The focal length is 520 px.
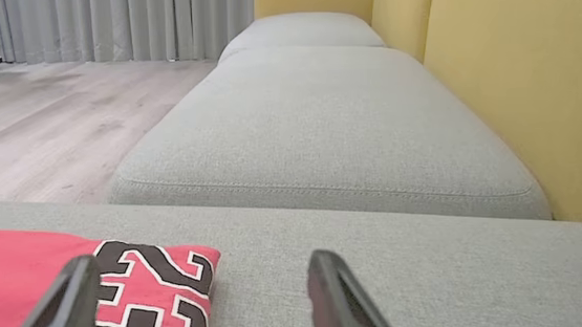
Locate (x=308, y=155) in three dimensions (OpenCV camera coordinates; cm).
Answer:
(2.1, -0.9, 67.3)

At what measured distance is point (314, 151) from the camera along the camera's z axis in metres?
0.682

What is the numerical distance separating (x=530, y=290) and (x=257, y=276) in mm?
170

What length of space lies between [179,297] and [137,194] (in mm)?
399

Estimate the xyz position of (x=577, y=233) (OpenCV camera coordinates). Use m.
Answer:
(0.227, 0.058, 0.454)

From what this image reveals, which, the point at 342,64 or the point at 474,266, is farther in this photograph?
the point at 342,64

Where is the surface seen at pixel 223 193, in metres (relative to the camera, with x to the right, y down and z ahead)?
(-0.081, 0.036, 0.623)

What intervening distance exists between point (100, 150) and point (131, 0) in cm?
216.9

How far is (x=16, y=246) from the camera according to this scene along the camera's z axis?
11.31 inches

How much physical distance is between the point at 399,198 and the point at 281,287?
325 millimetres

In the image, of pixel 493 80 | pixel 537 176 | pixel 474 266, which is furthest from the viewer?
pixel 493 80

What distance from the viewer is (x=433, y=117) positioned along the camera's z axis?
83.3 cm

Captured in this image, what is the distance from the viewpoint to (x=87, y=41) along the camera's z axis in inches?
146.36

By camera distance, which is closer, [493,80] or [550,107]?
[550,107]

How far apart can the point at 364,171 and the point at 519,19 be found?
42.4cm

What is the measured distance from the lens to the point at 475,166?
0.668m

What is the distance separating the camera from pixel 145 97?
2.584 metres

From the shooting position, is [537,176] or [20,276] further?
[537,176]

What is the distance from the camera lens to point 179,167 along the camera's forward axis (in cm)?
65.2

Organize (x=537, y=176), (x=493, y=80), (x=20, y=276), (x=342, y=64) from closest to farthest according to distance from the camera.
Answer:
(x=20, y=276) → (x=537, y=176) → (x=493, y=80) → (x=342, y=64)

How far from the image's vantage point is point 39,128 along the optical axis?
2.052m

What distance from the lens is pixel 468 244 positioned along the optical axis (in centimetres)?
40.9

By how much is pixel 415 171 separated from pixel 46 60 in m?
3.760
